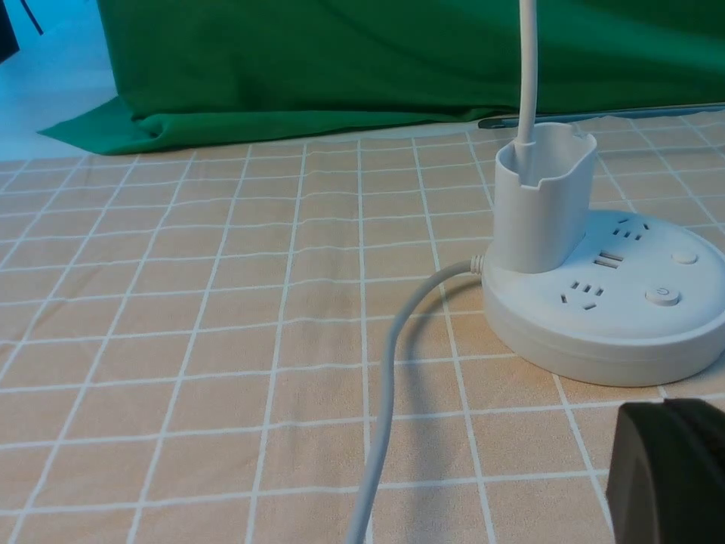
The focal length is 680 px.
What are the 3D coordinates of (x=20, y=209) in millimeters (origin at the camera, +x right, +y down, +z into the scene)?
(-252, -46, 524)

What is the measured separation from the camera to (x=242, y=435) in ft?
1.06

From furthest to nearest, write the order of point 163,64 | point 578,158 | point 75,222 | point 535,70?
1. point 163,64
2. point 75,222
3. point 578,158
4. point 535,70

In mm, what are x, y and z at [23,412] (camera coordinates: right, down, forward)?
(-166, 69, 348)

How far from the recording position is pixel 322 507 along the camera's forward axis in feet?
0.94

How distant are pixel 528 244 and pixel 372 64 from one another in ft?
0.94

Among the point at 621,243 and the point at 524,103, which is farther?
the point at 621,243

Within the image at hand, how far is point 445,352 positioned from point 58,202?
335mm

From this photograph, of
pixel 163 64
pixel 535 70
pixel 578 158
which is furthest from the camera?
pixel 163 64

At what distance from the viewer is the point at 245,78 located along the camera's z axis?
0.58 m

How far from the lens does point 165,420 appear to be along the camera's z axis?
1.099ft

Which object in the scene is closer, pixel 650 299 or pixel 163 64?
pixel 650 299

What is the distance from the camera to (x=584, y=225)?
37.5cm

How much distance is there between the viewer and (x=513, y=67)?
0.58 meters

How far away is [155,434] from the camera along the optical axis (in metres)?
0.33

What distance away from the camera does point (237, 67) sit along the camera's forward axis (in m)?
0.57

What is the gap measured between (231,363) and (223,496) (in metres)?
0.08

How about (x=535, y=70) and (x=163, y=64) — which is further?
(x=163, y=64)

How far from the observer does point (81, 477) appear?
31.0 centimetres

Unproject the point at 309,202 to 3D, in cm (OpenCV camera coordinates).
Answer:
(-3.9, -5.1, 50.3)

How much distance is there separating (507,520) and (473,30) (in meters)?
0.41

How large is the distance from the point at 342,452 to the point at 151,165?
1.161 ft

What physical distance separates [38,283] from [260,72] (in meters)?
0.25
